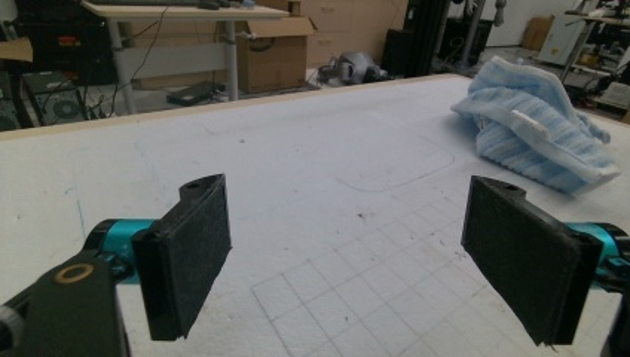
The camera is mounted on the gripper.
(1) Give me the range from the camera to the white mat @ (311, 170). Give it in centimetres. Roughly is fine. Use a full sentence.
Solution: From the viewpoint of this photo, the white mat @ (311, 170) is 29 cm away.
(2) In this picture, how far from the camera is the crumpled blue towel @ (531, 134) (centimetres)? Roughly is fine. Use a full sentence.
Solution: From the viewpoint of this photo, the crumpled blue towel @ (531, 134) is 30 cm away.
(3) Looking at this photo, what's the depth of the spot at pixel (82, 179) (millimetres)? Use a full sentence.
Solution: The distance between the lens and the spot at pixel (82, 179) is 253 mm.
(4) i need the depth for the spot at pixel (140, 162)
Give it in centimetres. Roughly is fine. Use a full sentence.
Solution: From the lens, the spot at pixel (140, 162) is about 28 cm away.
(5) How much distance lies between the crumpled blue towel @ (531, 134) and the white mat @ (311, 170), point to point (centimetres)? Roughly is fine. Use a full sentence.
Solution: distance from the crumpled blue towel @ (531, 134) to the white mat @ (311, 170) is roughly 21 cm
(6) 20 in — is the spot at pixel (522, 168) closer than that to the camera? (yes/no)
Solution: yes
